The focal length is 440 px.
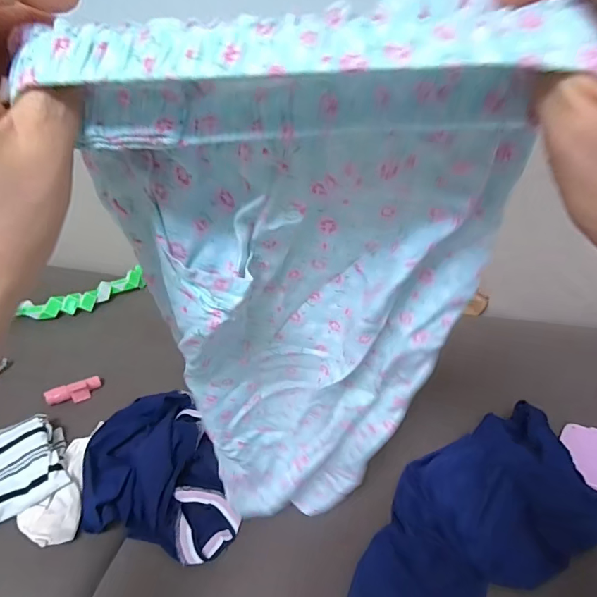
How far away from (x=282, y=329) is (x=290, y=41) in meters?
0.220

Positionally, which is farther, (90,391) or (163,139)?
(90,391)

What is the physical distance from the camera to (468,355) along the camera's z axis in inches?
38.11

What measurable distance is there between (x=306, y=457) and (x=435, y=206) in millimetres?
291

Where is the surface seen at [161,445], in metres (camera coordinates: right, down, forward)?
(-0.199, 0.216, 0.613)

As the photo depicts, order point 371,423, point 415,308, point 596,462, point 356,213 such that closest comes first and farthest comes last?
point 356,213 < point 415,308 < point 371,423 < point 596,462

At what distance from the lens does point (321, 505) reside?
0.522 m

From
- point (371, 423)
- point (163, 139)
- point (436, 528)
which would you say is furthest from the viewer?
point (436, 528)

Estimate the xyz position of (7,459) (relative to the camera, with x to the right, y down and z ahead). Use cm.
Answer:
(-41.2, 23.0, 59.7)

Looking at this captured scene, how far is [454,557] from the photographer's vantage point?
17.92 inches

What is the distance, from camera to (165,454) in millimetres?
602

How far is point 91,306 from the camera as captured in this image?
977mm

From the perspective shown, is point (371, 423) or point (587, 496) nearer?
point (371, 423)

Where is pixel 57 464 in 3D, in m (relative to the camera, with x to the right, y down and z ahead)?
(-0.333, 0.232, 0.581)

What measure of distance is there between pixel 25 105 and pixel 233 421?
0.301m

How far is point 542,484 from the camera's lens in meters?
0.519

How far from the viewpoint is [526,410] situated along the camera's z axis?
0.588 metres

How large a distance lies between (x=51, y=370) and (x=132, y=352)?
0.508ft

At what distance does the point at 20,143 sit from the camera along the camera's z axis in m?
0.180

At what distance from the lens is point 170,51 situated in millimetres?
184

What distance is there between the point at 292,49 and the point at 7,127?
110 mm
